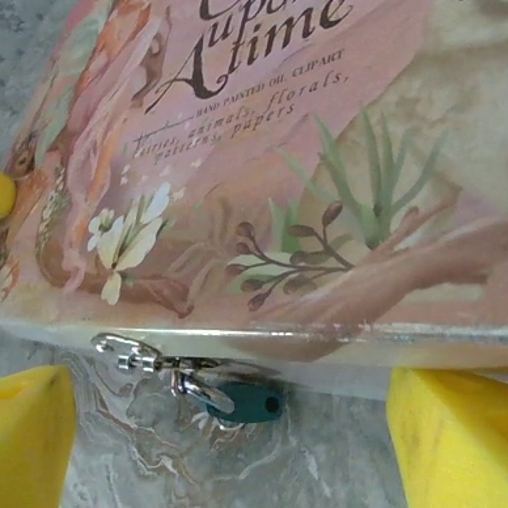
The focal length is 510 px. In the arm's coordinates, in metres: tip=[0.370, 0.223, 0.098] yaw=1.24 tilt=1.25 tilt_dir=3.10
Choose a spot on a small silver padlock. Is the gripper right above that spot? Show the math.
Small silver padlock: at (191, 380)
Spot straight below the gripper: (231, 387)
Gap right in the picture ~ -0.048 m
Gap up in the picture ~ 0.023 m
Picture right, in the arm's axes = (cos(yaw), sin(yaw)) = (cos(1.24), sin(1.24)) = (0.325, 0.946)
Picture up, in the arm's axes = (-sin(yaw), cos(yaw)) = (-0.946, 0.325)
Move = gap right * picture right + gap up * picture up = -0.048 * (0.325, 0.946) + 0.023 * (-0.946, 0.325) = (-0.037, -0.038) m
New position = tip + move = (0.370, 0.223) + (-0.037, -0.038) = (0.333, 0.185) m
Distance to move = sqrt((-0.037)**2 + (-0.038)**2) = 0.053 m
Lined up (within 0.02 m)? 0.053 >= 0.02, so no
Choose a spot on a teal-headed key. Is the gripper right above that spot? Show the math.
Teal-headed key: at (253, 405)
Spot straight below the gripper: (231, 387)
Gap right in the picture ~ -0.043 m (measured parallel to the ground, though from here the point appears right of the landing spot)
Gap up in the picture ~ 0.020 m (measured parallel to the ground, though from here the point appears below the landing spot)
Picture right, in the arm's axes = (cos(yaw), sin(yaw)) = (cos(1.24), sin(1.24)) = (0.325, 0.946)
Picture up, in the arm's axes = (-sin(yaw), cos(yaw)) = (-0.946, 0.325)
Move = gap right * picture right + gap up * picture up = -0.043 * (0.325, 0.946) + 0.020 * (-0.946, 0.325) = (-0.033, -0.034) m
New position = tip + move = (0.370, 0.223) + (-0.033, -0.034) = (0.337, 0.189) m
Distance to move = sqrt((-0.033)**2 + (-0.034)**2) = 0.047 m
Lined up (within 0.02 m)? 0.047 >= 0.02, so no
